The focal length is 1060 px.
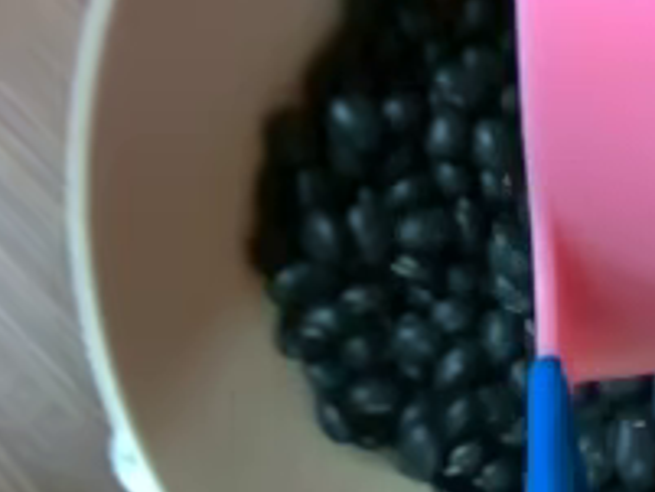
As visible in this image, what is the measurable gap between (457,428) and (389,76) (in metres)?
0.063

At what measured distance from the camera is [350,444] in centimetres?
19.1

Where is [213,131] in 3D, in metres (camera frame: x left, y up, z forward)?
(0.017, 0.018, 0.185)

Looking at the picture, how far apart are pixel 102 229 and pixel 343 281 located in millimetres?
43

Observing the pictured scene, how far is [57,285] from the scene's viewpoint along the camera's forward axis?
12.05 inches

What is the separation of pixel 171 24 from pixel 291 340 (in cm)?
5.5

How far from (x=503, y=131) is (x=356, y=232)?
0.031 meters

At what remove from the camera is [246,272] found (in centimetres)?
19.1

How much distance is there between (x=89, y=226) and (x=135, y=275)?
0.010 metres

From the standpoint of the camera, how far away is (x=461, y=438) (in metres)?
0.186

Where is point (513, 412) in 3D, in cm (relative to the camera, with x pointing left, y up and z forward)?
(-3.3, -2.9, 18.4)

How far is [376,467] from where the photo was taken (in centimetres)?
19.1

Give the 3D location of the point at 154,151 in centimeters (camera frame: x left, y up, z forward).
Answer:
(2.5, 1.4, 17.6)

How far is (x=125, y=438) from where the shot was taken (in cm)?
16.4

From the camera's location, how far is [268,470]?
0.579ft

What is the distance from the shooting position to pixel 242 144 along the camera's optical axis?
19.0 centimetres

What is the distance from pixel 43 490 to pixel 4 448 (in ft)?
0.055

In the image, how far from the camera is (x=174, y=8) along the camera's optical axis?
0.567ft
